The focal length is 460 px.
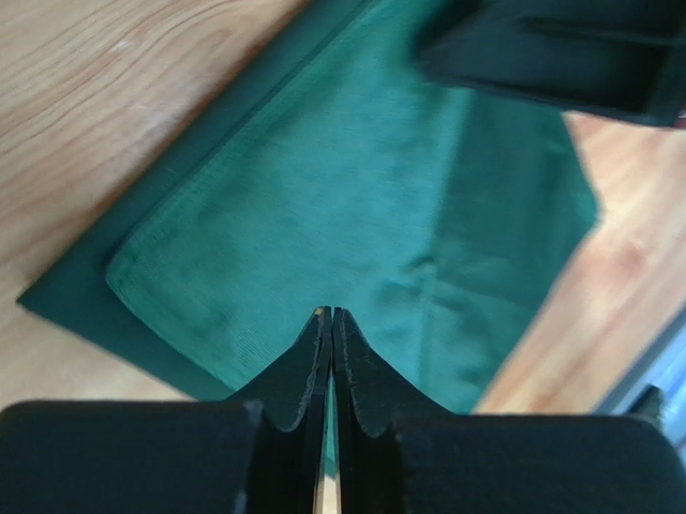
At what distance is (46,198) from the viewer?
0.472ft

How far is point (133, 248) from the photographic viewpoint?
0.16 m

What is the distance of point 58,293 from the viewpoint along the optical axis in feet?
0.50

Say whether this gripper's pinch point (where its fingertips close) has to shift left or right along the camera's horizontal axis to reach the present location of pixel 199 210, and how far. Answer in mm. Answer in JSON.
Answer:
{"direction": "left", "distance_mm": 50}

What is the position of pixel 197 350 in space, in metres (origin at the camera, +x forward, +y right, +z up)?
(0.186, -0.059, -0.038)

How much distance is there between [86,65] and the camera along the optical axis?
0.462 feet

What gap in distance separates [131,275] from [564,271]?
28.1 centimetres

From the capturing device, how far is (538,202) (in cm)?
28.7

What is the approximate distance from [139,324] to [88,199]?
0.05m

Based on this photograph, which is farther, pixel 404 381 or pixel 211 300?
pixel 211 300

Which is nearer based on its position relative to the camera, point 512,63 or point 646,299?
point 512,63

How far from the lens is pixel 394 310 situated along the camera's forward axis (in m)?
0.24

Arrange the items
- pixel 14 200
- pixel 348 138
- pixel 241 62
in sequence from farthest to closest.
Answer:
pixel 348 138 > pixel 241 62 > pixel 14 200

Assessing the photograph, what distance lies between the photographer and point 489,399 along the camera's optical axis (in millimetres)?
314

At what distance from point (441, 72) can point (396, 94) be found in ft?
0.08

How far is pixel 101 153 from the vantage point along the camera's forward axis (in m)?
0.15

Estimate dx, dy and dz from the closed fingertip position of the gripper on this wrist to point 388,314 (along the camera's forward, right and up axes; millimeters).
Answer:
(91, 27, -10)

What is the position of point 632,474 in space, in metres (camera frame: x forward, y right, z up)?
(0.031, 0.019, -0.014)

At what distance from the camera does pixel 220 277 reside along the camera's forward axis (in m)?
0.18

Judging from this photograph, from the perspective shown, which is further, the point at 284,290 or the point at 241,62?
the point at 284,290

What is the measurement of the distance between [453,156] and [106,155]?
0.16 meters

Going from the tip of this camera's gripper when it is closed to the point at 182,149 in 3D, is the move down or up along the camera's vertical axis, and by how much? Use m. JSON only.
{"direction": "up", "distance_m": 0.058}

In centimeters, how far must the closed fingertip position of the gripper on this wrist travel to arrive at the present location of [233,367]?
7.0

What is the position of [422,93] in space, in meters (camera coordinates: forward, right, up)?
(0.214, 0.037, 0.075)

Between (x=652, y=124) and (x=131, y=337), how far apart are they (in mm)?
194

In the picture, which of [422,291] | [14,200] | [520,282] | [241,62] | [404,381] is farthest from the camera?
[520,282]

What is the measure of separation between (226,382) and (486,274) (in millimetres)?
163
